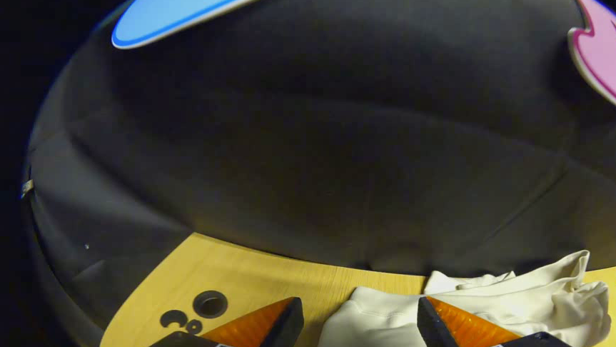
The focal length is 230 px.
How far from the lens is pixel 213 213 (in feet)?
0.93

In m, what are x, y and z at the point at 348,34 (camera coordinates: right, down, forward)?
(0.018, -0.100, 0.118)

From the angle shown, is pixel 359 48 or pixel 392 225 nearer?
pixel 359 48

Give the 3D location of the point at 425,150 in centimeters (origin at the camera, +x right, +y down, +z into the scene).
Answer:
(8.4, -2.1, 15.0)

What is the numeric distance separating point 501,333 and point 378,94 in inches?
6.58

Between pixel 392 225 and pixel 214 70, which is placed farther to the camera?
pixel 392 225

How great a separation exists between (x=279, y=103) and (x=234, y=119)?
44 millimetres

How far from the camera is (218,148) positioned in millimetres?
204

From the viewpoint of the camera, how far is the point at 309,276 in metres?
0.30

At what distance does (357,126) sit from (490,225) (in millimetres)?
178

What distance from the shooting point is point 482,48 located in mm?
92

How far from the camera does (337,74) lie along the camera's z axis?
13.7cm

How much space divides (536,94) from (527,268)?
12.67 inches

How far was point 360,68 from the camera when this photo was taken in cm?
13.0

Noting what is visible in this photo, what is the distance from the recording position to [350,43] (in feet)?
0.40

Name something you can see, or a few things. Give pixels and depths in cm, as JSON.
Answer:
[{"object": "wooden table", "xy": [242, 281], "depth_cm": 29.4}]

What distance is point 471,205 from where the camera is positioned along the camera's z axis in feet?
0.54

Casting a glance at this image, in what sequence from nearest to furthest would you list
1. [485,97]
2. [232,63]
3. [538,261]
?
[485,97]
[232,63]
[538,261]
